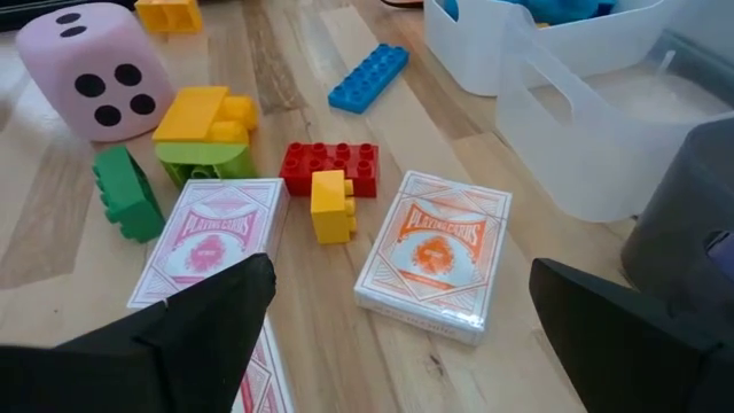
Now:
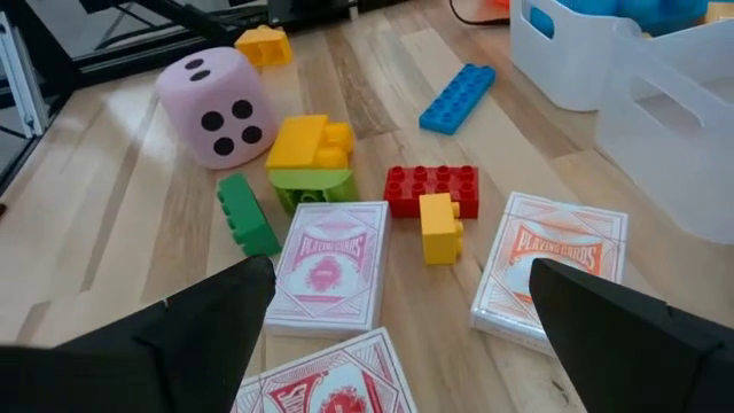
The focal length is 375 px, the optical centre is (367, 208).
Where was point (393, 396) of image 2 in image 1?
[265, 378]
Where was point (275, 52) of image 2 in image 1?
[183, 18]
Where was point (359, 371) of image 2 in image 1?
hidden
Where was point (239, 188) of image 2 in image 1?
[118, 162]
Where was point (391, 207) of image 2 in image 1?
[287, 184]
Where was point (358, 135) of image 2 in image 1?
[264, 111]
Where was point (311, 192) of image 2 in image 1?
[201, 167]
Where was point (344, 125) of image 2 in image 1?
[246, 99]
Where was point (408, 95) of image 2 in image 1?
[321, 72]
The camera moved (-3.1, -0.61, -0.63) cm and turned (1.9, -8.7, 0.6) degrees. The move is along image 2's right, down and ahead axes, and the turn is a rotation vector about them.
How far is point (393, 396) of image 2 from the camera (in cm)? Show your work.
Same point in image 1: (265, 378)
Lens distortion: small
Corrected for the turn = (265, 378) rotated by (-1.9, 8.7, -0.6) degrees = (325, 389)
Shift in x = 325 - 393 = -68 px
Pixels from centre = 325 - 367 = -42 px
Depth = (focal length * move right - pixels from centre * move ahead) / shift = (375 * (-3.1) - (-42) * (-0.63)) / (-68) = (-1162.5 - 26.46) / (-68) = -1188.96 / (-68) = 17.5 cm
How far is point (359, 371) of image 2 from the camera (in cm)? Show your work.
Same point in image 1: hidden, so can't triangulate
Estimated depth: about 18.3 cm
